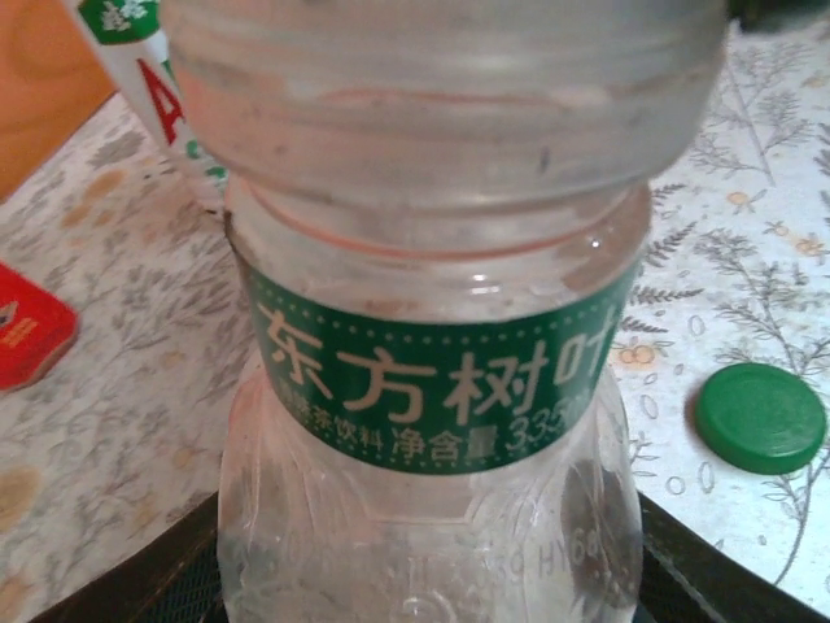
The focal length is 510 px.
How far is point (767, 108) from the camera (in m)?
0.286
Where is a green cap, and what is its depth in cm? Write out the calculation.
Pixel: (760, 414)
Endpoints: (740, 467), (779, 368)
Size in pixels = √((779 - 740)² + (467 - 368)²) = 106 px
Physical size ≈ 4.0 cm
Distance = focal length · physical size / size in pixels = 510 · 4.0 / 106 = 19.2 cm
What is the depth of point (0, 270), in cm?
28.5
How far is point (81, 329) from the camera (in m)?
0.330
